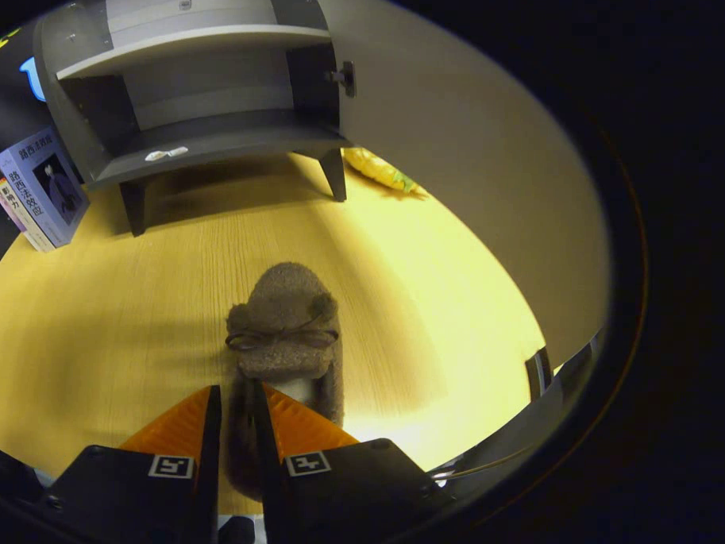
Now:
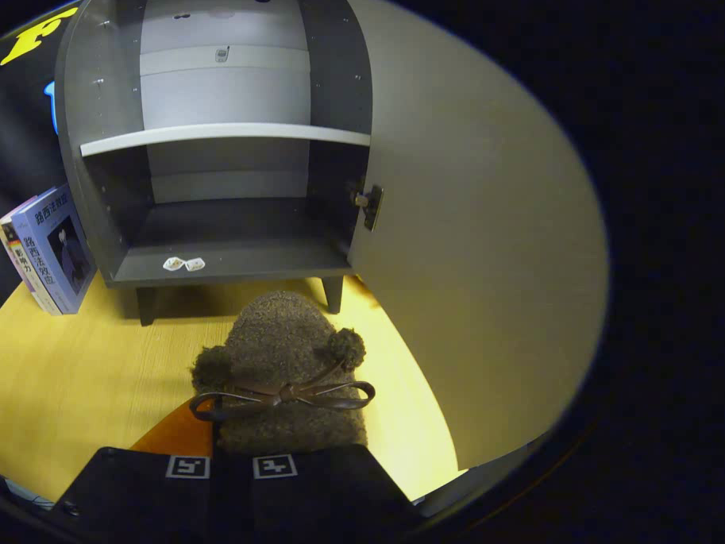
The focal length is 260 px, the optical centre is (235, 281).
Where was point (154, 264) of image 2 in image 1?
[136, 160]
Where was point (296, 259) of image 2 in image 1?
[285, 136]
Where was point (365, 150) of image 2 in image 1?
[328, 42]
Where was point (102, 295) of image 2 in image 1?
[94, 220]
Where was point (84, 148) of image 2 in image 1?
[60, 74]
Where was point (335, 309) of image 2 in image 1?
[341, 196]
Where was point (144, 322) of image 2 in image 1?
[136, 233]
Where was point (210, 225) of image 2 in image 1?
[195, 130]
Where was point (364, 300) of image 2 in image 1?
[371, 191]
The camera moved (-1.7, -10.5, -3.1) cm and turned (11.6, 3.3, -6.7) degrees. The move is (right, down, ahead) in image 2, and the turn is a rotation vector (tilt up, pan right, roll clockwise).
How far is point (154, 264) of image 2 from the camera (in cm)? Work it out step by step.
Same point in image 1: (136, 160)
Lens distortion: too large to triangulate
Depth by eye ≈ 34.3 cm
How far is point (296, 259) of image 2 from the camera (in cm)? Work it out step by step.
Same point in image 1: (285, 136)
Lens distortion: too large to triangulate
Depth by eye ≈ 34.7 cm
